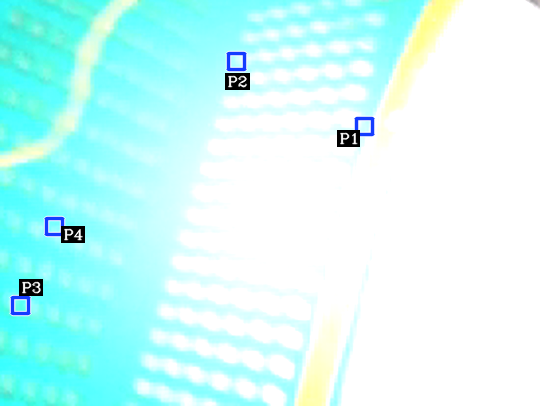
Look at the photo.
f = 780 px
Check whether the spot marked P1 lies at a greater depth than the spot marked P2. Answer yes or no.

no

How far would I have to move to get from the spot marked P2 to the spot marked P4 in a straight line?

about 10.8 centimetres

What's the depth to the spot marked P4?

about 30.8 centimetres

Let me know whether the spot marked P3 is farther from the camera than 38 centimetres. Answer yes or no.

no

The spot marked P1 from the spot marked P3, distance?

about 14.8 centimetres

